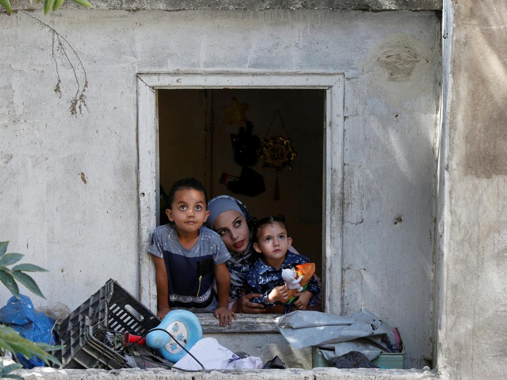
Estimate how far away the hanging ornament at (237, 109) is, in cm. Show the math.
Edges: (235, 97), (235, 125)
Actual size ≈ 33.4 cm
Size in pixels = 125 − 97 = 28 px
Focal length ≈ 740 px
Depth = focal length × actual size / size in pixels = 740 × 33.4 / 28 = 882.7 cm
